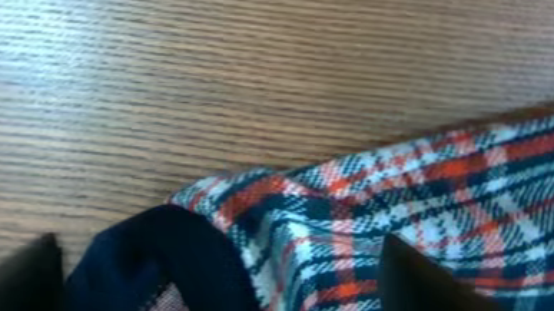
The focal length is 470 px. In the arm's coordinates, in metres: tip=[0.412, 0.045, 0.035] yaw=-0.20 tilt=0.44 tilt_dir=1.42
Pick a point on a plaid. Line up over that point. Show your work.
Plaid: at (533, 202)
Spot straight below the gripper: (223, 213)
Gap right in the image ≈ 0.092 m
Gap up in the image ≈ 0.000 m
Image right, in the arm's axes = (cos(yaw), sin(yaw)) = (cos(-0.20), sin(-0.20)) = (0.980, -0.199)
Image up, in the arm's axes = (-sin(yaw), cos(yaw)) = (0.199, 0.980)
Move = gap right * image right + gap up * image up = 0.092 * (0.980, -0.199) + 0.000 * (0.199, 0.980) = (0.090, -0.018) m
Goal = tip + move = (0.412, 0.045) + (0.090, -0.018) = (0.502, 0.027) m
Length of the move = sqrt(0.090^2 + (-0.018)^2) = 0.092 m
Lined up before the move (within 0.02 m)? 0.092 >= 0.02, so no
